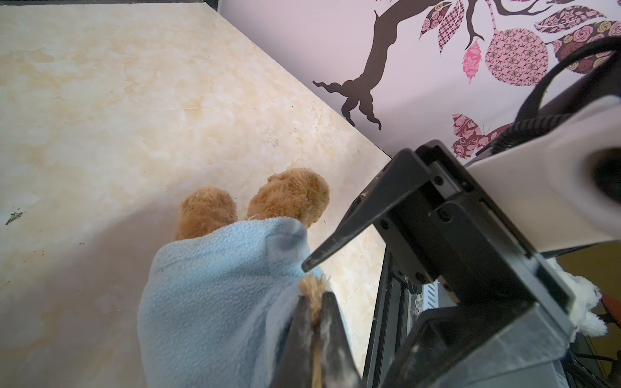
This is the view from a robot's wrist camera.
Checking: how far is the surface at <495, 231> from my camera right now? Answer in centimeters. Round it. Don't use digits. eleven centimetres
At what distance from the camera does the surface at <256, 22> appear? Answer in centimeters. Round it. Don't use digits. sixty-five centimetres
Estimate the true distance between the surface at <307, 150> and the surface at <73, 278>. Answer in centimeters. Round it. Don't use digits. thirty-eight centimetres
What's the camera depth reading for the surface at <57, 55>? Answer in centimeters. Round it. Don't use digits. thirty-two centimetres
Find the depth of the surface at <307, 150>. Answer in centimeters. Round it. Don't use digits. forty-eight centimetres
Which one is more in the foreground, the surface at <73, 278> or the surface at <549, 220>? the surface at <549, 220>
